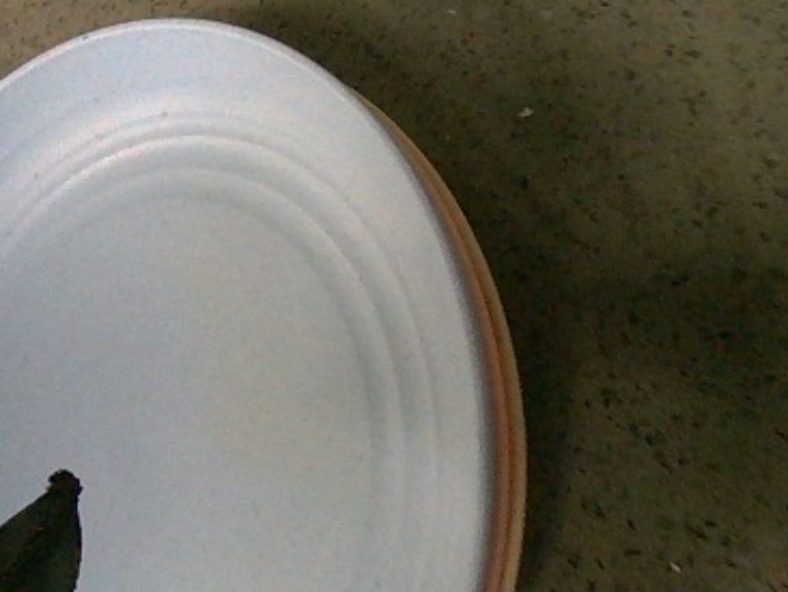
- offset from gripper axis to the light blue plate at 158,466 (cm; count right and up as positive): [-6, -7]
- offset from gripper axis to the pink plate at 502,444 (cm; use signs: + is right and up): [+2, -3]
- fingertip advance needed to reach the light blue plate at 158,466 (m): 0.10
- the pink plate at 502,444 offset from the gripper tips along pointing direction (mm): 55
